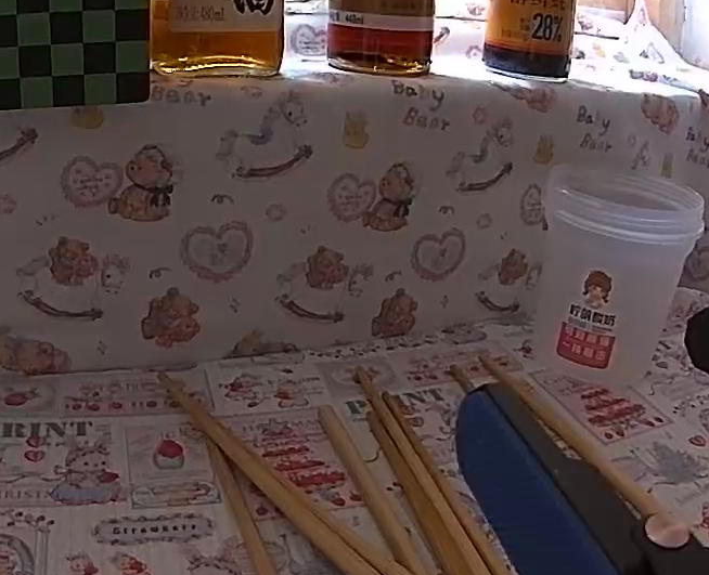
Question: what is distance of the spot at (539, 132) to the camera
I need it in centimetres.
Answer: 38.2

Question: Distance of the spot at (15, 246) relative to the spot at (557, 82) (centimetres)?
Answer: 32.6

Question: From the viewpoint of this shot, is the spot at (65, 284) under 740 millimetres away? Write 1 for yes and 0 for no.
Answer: 1

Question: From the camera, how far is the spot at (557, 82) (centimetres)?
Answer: 39.2

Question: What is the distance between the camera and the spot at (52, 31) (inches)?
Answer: 8.9

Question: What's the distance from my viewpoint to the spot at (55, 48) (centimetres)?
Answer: 23.1

